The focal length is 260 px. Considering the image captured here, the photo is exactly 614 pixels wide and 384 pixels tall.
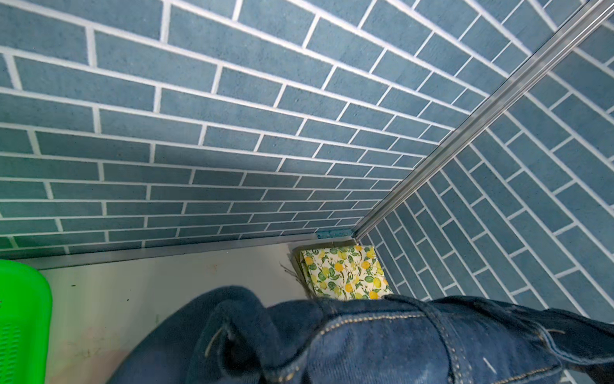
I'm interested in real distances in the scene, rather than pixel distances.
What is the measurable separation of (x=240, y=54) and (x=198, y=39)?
0.154 feet

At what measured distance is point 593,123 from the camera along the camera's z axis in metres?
0.506

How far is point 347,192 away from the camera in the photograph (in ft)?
2.206

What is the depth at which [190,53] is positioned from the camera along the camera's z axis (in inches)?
10.85

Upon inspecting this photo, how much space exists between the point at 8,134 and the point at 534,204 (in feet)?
2.744

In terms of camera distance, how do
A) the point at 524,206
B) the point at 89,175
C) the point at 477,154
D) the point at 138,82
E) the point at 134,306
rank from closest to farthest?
1. the point at 138,82
2. the point at 89,175
3. the point at 134,306
4. the point at 524,206
5. the point at 477,154

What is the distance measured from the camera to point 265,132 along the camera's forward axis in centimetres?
40.4

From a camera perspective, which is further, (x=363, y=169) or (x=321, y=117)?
(x=363, y=169)

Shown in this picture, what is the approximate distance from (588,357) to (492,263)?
0.462 m

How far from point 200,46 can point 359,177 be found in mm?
447

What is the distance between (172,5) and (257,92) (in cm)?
12.4

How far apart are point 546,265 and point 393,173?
341mm

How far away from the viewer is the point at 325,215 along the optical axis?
2.375ft

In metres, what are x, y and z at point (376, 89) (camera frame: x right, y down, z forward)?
(0.108, -0.150, 0.434)

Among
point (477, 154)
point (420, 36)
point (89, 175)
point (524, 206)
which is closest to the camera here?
point (89, 175)

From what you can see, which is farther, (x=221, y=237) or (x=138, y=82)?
(x=221, y=237)

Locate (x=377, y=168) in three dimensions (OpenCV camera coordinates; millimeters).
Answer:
(164, -50, 641)

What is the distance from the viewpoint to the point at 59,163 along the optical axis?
300 millimetres

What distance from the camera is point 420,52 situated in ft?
1.358

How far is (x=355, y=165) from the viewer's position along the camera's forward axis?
1.940 ft

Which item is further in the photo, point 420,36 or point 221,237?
point 221,237

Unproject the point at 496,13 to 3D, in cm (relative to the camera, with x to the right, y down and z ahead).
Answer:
(27.2, -24.0, 41.8)

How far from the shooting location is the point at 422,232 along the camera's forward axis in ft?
2.433
